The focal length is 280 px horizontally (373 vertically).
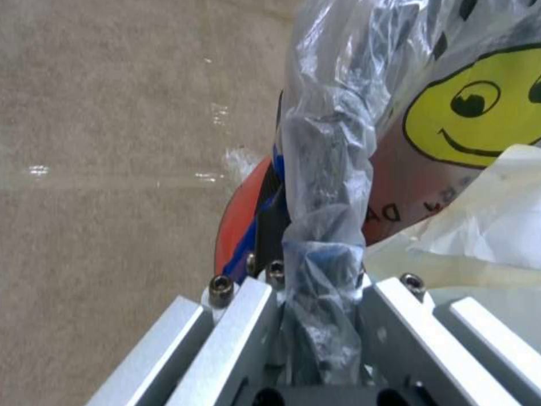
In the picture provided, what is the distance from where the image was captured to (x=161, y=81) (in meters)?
0.689

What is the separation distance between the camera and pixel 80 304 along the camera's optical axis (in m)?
0.428

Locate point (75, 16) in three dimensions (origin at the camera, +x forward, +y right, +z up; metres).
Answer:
(0.674, -0.478, 0.342)

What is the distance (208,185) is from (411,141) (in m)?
0.476

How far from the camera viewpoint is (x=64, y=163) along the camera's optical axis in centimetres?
51.2

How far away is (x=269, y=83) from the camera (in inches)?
33.48

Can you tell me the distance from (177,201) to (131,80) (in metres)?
0.272

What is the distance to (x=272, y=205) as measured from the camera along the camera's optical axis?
13.0 centimetres

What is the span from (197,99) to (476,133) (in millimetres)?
639

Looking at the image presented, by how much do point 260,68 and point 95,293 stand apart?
646mm

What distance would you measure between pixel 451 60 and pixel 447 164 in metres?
0.062

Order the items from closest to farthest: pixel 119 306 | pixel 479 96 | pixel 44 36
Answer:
1. pixel 479 96
2. pixel 119 306
3. pixel 44 36

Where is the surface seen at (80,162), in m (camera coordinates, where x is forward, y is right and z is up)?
(0.525, -0.361, 0.058)

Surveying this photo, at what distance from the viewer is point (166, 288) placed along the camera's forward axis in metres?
0.485

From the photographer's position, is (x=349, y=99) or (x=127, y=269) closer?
(x=349, y=99)

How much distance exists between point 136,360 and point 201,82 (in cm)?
74.1

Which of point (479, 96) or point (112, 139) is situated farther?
point (112, 139)

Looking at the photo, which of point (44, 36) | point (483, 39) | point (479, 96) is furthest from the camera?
point (44, 36)

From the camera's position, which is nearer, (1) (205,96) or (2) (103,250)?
(2) (103,250)

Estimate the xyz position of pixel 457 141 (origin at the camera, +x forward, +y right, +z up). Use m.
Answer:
(0.189, 0.127, 0.032)

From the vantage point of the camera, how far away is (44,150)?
0.508m

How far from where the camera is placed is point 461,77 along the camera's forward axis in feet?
0.540

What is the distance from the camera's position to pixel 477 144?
18.6 cm
